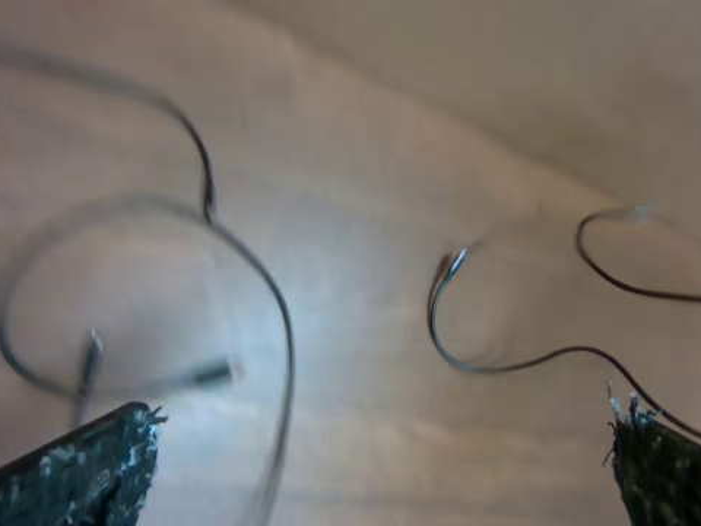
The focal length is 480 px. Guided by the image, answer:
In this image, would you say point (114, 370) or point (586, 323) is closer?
point (114, 370)

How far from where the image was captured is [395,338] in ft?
1.646

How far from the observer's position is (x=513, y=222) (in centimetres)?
60.5

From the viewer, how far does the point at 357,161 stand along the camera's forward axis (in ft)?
1.713

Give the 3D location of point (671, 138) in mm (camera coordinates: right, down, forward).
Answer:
(398, -156, 554)

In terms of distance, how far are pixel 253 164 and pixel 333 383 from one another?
227 mm

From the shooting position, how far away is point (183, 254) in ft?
1.408

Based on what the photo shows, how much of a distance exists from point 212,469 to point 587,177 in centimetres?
61.3

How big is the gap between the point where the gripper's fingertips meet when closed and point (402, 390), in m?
0.414

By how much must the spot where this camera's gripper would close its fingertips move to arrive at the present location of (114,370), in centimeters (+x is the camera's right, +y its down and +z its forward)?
(-19.3, 5.1, 29.6)

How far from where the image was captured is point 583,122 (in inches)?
21.97

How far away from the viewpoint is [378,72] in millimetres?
543

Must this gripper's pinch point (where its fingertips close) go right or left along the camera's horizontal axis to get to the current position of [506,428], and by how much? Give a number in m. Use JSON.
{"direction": "right", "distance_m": 0.175}

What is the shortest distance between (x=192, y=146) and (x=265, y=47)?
0.460 ft

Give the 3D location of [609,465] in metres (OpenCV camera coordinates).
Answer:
(0.345, 0.270, 0.600)

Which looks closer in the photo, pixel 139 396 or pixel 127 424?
pixel 127 424

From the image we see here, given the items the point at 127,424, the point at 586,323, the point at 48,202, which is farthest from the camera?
the point at 586,323

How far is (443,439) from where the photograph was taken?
1.650ft

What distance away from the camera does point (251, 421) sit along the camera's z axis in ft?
1.399

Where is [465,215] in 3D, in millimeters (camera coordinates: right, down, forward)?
(141, -58, 573)

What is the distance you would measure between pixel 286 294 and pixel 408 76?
286 millimetres

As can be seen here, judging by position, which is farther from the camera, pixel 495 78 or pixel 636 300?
pixel 636 300

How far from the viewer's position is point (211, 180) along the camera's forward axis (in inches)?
17.78

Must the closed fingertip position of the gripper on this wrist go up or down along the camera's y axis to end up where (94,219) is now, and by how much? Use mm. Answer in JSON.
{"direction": "up", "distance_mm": 69}

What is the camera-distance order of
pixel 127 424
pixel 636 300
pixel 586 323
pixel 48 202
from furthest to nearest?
1. pixel 636 300
2. pixel 586 323
3. pixel 48 202
4. pixel 127 424

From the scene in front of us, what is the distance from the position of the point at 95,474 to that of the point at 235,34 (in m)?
0.494

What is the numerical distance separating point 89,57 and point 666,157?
66.6 centimetres
